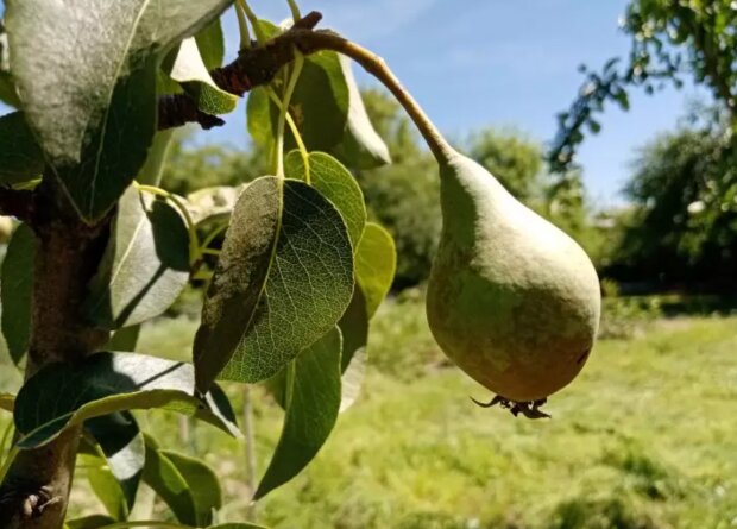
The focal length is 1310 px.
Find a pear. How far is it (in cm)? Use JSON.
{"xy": [508, 289], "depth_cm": 34.4}
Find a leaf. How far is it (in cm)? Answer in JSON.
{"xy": [109, 395], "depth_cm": 37.1}
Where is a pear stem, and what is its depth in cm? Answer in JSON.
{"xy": [380, 75], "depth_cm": 36.2}
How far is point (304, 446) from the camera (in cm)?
44.5
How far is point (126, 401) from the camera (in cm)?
36.2
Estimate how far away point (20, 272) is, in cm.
44.9
